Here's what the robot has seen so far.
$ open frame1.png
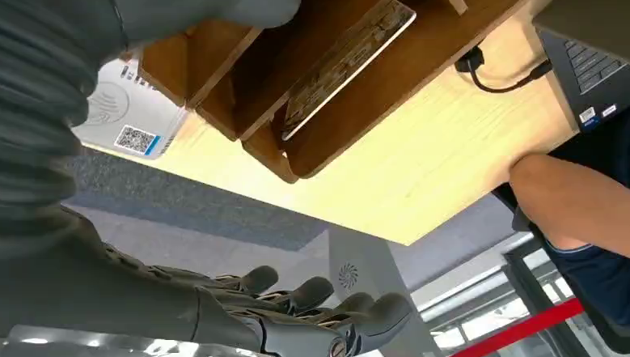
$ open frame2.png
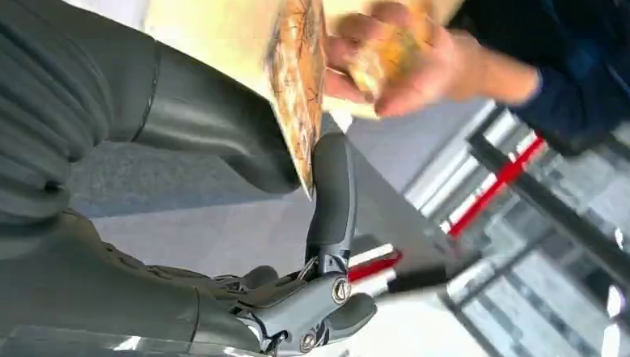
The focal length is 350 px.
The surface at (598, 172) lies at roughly 309.1 centimetres from the camera.
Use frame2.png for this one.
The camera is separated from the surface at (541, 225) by 326.0 centimetres.
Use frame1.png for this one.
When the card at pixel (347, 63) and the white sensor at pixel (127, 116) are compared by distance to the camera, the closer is the card.
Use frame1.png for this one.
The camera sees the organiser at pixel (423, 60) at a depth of 13.7 centimetres.
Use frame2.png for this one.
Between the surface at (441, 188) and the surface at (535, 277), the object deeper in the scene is the surface at (441, 188).
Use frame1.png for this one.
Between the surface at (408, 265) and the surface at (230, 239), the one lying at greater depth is the surface at (408, 265).
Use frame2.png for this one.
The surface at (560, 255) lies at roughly 315.8 centimetres from the camera.
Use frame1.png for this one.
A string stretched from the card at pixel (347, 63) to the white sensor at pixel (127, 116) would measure 18.2 centimetres.
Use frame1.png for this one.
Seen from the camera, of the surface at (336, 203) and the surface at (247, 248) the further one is the surface at (247, 248).
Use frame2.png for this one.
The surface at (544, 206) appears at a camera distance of 301.8 centimetres.
